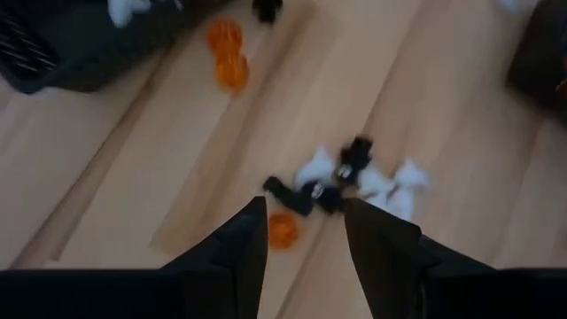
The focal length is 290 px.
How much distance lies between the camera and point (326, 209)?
193 mm

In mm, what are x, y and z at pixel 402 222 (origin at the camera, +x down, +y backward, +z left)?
(17, -82, -34)

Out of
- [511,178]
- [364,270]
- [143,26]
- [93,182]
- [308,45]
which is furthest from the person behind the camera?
[511,178]

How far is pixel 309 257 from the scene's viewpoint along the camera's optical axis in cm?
19.3

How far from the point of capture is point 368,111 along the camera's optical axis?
0.211 metres

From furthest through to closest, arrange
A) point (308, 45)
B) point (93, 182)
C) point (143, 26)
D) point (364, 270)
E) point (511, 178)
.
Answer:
point (511, 178) → point (308, 45) → point (93, 182) → point (143, 26) → point (364, 270)

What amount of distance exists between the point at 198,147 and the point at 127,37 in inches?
2.85

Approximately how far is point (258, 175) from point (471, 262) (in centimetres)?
14.4

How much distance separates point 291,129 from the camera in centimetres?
19.9

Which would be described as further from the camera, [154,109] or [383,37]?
[383,37]

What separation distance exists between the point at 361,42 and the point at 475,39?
10.3cm

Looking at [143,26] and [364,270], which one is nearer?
[364,270]

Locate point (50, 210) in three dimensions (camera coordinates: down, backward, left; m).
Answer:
(0.028, -0.167, 0.138)

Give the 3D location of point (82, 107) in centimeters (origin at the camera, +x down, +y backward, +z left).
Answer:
(-3.4, -17.5, 12.5)

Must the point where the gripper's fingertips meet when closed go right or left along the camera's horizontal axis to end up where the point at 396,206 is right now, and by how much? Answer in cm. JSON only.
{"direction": "right", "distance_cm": 6.7}

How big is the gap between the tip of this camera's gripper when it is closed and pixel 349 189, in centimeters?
9.5

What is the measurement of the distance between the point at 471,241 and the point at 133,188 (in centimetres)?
24.4

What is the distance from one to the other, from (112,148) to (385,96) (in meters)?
0.191

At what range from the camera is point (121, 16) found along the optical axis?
0.574 ft

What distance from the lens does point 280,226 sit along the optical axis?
18.7 centimetres

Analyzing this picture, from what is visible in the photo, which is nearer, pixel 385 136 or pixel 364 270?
pixel 364 270

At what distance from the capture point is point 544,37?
21.1 cm

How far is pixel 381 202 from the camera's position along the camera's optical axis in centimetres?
19.7

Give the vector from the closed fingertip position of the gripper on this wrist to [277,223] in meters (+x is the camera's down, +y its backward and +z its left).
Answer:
(0.021, -0.078, 0.015)

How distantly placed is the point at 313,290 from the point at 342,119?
0.393 feet

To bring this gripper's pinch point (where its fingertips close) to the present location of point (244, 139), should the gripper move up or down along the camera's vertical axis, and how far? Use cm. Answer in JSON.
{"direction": "up", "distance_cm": 3.4}

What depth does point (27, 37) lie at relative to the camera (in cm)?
15.9
